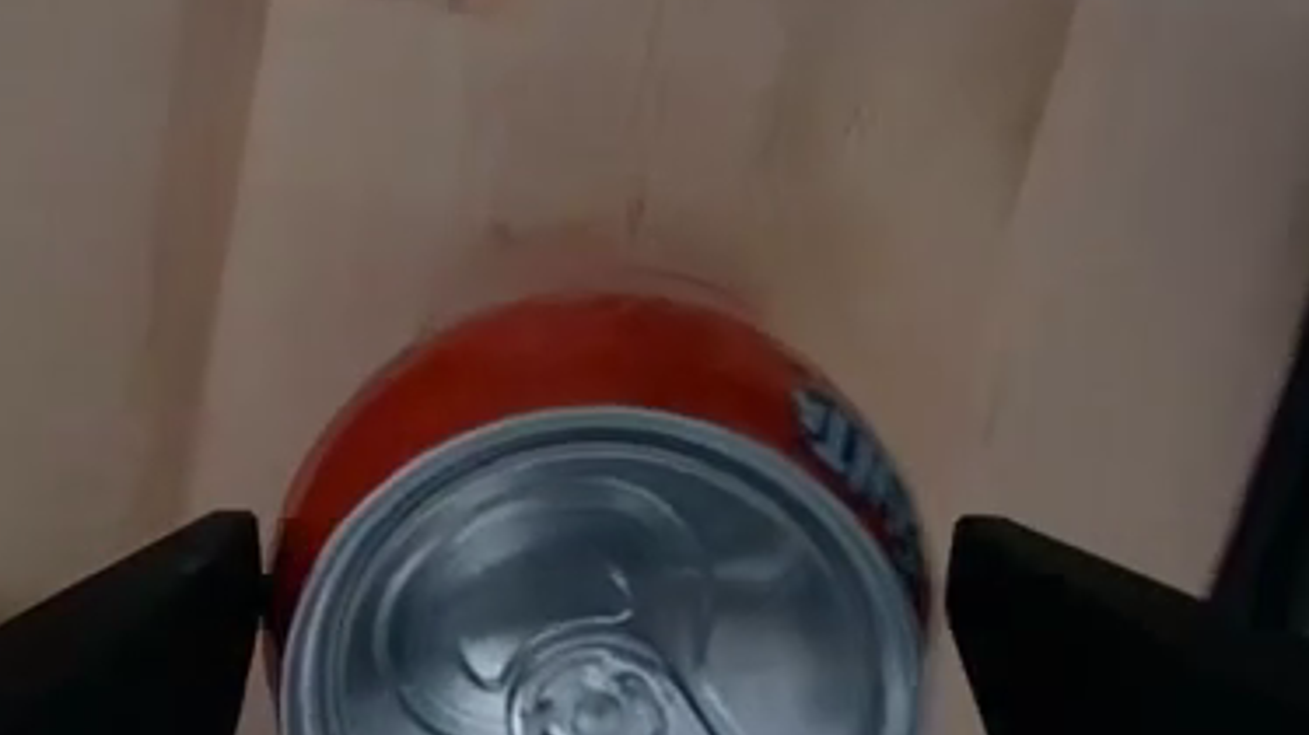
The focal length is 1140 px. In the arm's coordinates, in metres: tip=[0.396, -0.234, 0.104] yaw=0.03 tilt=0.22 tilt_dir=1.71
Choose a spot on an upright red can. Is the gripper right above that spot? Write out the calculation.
Upright red can: pixel (593, 715)
Spot straight below the gripper: (616, 572)
Gap right in the image ≈ -0.002 m
Gap up in the image ≈ -0.008 m
Image right, in the arm's axes = (cos(yaw), sin(yaw)) = (cos(0.03), sin(0.03)) = (1.000, 0.030)
Image up, in the arm's axes = (-sin(yaw), cos(yaw)) = (-0.030, 1.000)
Move = gap right × image right + gap up × image up = -0.002 × (1.000, 0.030) + (-0.008) × (-0.030, 1.000) = (-0.002, -0.008) m
New position = tip + move = (0.396, -0.234) + (-0.002, -0.008) = (0.394, -0.242) m
Distance to move = √((-0.002)² + (-0.008)²) = 0.008 m
Lined up (within 0.02 m)? 0.008 < 0.02, so yes
